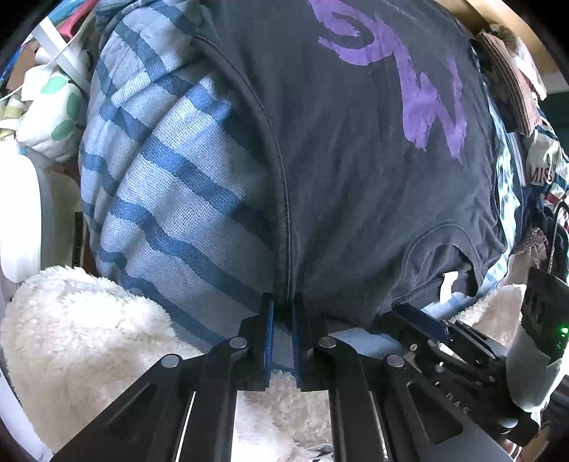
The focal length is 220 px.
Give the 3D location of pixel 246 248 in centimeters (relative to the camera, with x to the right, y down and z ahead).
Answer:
(-1.9, 0.4, 12.2)

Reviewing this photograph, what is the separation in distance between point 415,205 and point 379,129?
56mm

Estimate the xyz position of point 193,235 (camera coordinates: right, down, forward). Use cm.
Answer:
(-4.8, -0.3, 11.3)

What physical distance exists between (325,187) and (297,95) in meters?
0.06

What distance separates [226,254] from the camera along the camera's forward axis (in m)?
0.12

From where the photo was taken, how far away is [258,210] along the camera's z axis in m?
0.12

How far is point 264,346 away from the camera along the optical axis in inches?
2.95

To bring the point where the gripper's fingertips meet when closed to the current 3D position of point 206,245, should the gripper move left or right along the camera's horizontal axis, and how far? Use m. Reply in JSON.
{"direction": "left", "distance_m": 0.041}

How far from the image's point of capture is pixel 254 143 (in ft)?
0.34

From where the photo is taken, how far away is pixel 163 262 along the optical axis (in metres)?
0.12

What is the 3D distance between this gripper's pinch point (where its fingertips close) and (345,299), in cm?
4.6

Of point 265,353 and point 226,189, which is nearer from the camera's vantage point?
point 265,353

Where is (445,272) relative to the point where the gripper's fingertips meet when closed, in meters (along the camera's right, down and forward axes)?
(0.150, -0.005, 0.027)

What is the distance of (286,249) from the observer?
11.2 cm

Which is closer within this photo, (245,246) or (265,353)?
(265,353)

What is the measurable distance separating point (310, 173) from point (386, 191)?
5.0 centimetres

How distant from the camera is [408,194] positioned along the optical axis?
125 millimetres

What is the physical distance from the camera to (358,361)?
6.1 centimetres

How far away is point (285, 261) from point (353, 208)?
0.05 metres

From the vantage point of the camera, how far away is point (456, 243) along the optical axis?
0.14 m

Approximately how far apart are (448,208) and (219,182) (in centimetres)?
16.5

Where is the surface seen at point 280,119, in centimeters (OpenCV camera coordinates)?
(-0.1, -6.4, 10.3)

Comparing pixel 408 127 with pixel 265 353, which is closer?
pixel 265 353

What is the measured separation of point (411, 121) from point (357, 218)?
0.273 ft
